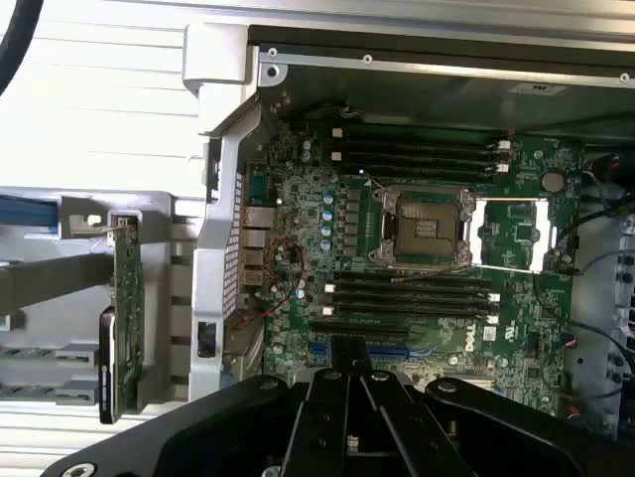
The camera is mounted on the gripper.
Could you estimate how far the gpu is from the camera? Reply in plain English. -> It's roughly 31.7 cm from the lens.
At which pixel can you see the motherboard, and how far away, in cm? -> [427, 258], 35.7 cm
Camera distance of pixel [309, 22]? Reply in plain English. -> Somewhere near 37.1 cm.
